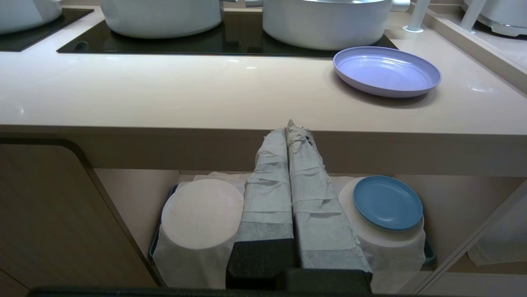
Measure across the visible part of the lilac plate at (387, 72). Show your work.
Real size: about 19.0 cm
Endpoints: (334, 63), (440, 81)
Apparent size = sqrt((440 - 334)^2 + (81 - 63)^2) = 108 px
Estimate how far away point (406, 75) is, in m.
0.52
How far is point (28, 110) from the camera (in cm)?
40.9
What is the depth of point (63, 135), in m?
0.40
